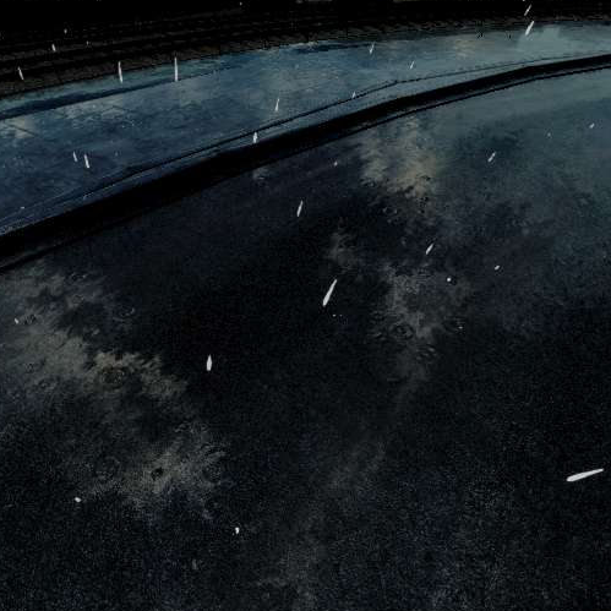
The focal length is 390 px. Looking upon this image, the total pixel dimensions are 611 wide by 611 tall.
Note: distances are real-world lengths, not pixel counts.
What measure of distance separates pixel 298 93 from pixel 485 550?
35.8ft

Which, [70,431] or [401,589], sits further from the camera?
[70,431]

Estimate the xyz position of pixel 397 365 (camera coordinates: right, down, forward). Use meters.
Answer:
(0.92, 0.60, 3.83)

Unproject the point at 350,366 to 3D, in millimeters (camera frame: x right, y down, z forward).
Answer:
(456, 617, 3845)

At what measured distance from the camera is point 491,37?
16.2 metres

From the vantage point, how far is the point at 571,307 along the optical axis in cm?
434

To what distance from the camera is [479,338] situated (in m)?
4.05

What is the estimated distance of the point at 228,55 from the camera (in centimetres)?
1584

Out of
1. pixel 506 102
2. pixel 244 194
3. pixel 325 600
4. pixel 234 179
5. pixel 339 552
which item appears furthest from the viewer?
pixel 506 102

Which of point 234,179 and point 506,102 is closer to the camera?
point 234,179

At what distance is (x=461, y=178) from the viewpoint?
7.03 meters

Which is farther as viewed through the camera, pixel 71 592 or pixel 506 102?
pixel 506 102

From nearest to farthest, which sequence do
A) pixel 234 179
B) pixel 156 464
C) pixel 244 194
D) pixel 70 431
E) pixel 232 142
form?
pixel 156 464, pixel 70 431, pixel 244 194, pixel 234 179, pixel 232 142

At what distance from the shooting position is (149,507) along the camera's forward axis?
9.48 ft

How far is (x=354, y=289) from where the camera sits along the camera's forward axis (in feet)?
15.7

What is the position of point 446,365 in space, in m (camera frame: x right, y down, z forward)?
(1.40, 0.60, 3.79)

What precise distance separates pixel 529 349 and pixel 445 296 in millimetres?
1087

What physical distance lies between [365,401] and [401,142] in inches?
264

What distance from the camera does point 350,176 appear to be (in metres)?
7.25

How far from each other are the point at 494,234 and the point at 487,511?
13.2ft

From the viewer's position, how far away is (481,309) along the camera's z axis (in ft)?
14.4

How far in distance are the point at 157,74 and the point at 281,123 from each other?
7535 mm

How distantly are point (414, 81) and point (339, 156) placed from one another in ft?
16.9
